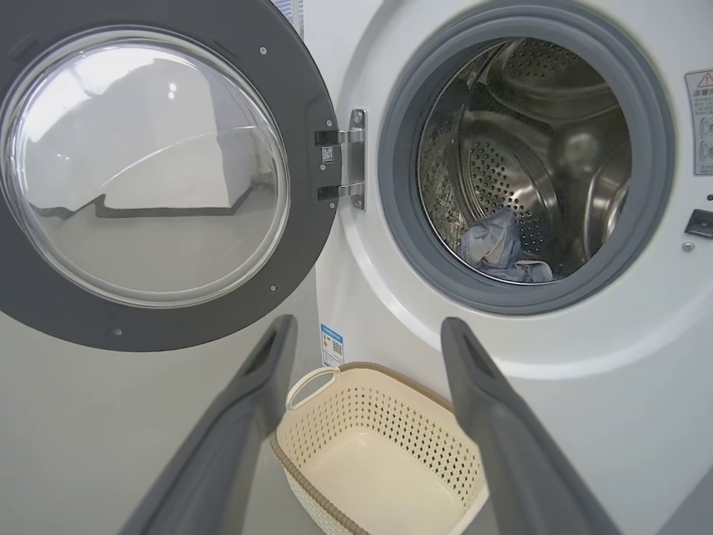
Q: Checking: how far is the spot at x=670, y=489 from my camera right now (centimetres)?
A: Roughly 34.4 centimetres
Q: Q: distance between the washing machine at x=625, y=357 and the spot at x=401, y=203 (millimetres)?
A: Roughly 305 millimetres
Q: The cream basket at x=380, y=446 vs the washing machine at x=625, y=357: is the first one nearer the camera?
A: Nope
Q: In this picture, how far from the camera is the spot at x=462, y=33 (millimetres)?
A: Roughly 349 millimetres
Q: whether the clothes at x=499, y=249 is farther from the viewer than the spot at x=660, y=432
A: Yep
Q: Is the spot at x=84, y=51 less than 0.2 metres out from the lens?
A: Nope
